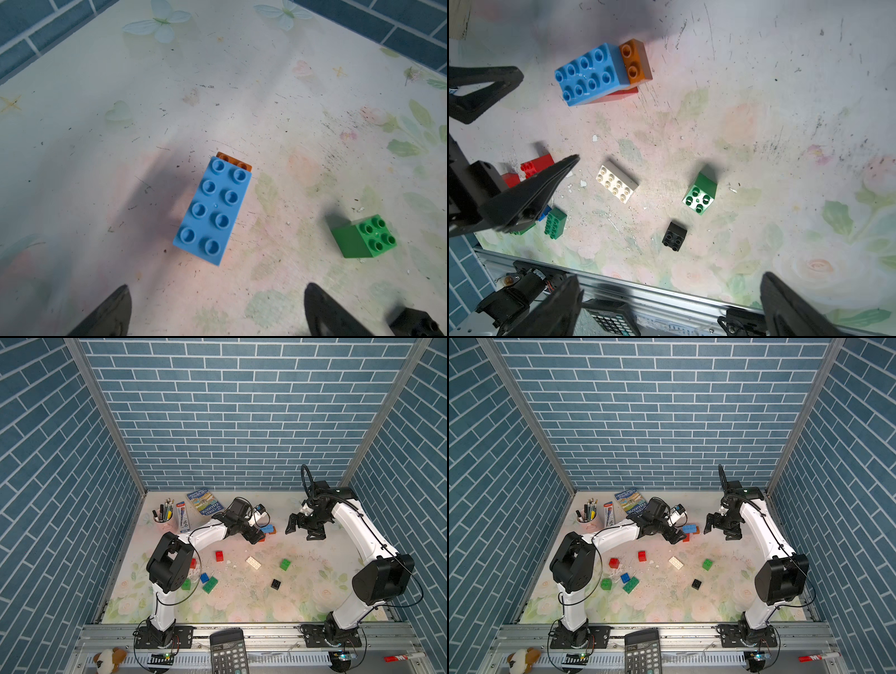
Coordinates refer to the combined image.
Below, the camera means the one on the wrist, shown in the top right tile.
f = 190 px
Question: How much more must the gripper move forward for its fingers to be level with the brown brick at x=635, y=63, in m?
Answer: I'd say 0.133 m.

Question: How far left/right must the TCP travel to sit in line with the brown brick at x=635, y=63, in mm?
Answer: 29 mm to the left.

